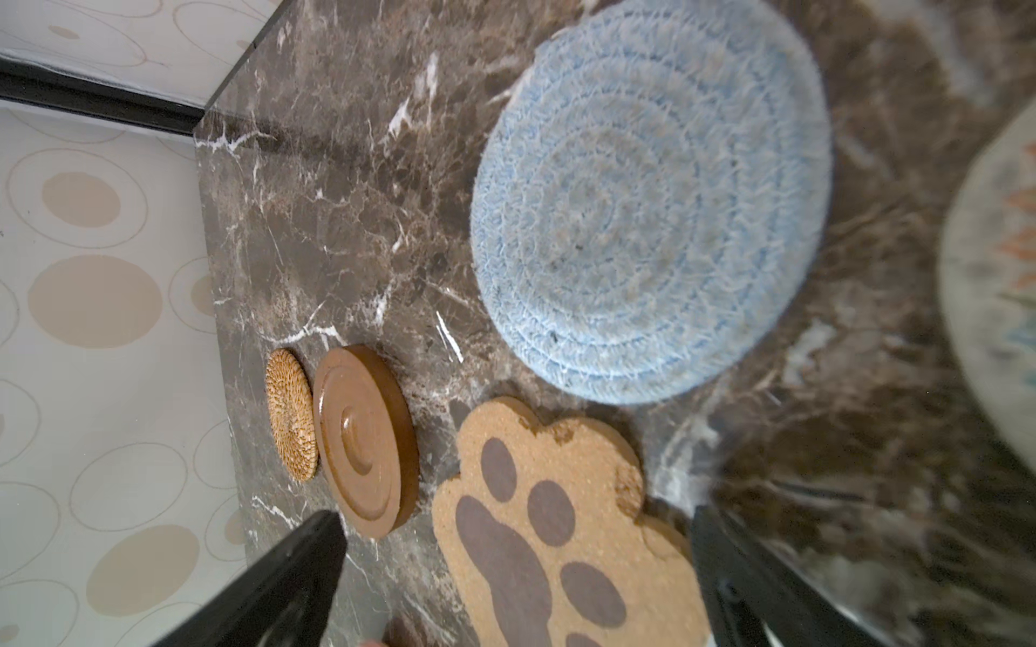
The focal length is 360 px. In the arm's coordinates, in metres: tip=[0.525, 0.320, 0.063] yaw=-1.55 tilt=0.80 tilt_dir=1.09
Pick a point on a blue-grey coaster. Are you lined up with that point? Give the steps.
Blue-grey coaster: at (651, 207)
Going straight down, the gripper lands at: (582, 474)
Gap right in the picture ≈ 0.020 m
Gap up in the picture ≈ 0.078 m
Picture right, in the arm's axes = (cos(yaw), sin(yaw)) = (cos(-1.55), sin(-1.55)) = (0.021, -1.000)
Picture up, in the arm's axes = (-sin(yaw), cos(yaw)) = (1.000, 0.021)
Move = gap right × picture right + gap up × picture up = 0.020 × (0.021, -1.000) + 0.078 × (1.000, 0.021) = (0.078, -0.018) m
Goal = tip + move = (0.525, 0.320) + (0.078, -0.018) = (0.603, 0.302) m
Distance to move = √(0.078² + (-0.018)²) = 0.080 m
Lined up (within 0.02 m)? 0.080 ≥ 0.02, so no
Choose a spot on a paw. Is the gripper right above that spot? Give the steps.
Paw: at (549, 531)
Going straight down, the gripper lands at: (582, 474)
Gap right in the picture ≈ -0.014 m
Gap up in the picture ≈ -0.026 m
Picture right, in the arm's axes = (cos(yaw), sin(yaw)) = (cos(-1.55), sin(-1.55)) = (0.021, -1.000)
Picture up, in the arm's axes = (-sin(yaw), cos(yaw)) = (1.000, 0.021)
Move = gap right × picture right + gap up × picture up = -0.014 × (0.021, -1.000) + (-0.026) × (1.000, 0.021) = (-0.026, 0.013) m
Goal = tip + move = (0.525, 0.320) + (-0.026, 0.013) = (0.499, 0.333) m
Distance to move = √((-0.026)² + 0.013²) = 0.029 m
Lined up (within 0.02 m)? 0.029 ≥ 0.02, so no
